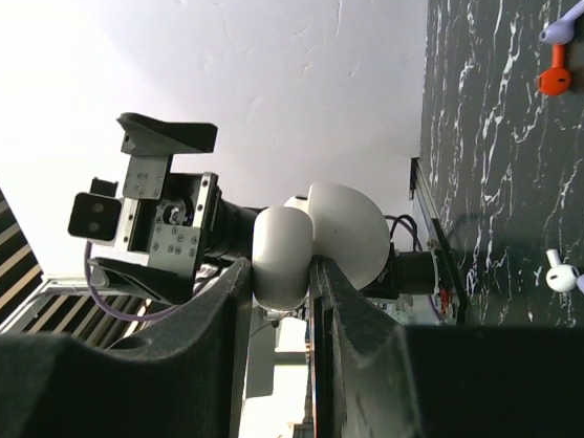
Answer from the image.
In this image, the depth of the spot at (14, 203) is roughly 0.99 m.
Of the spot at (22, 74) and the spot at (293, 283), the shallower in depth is the spot at (293, 283).
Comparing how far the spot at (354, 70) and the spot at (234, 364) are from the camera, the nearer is the spot at (234, 364).
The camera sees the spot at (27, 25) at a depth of 0.76 m.
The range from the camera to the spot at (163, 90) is 0.80 m.
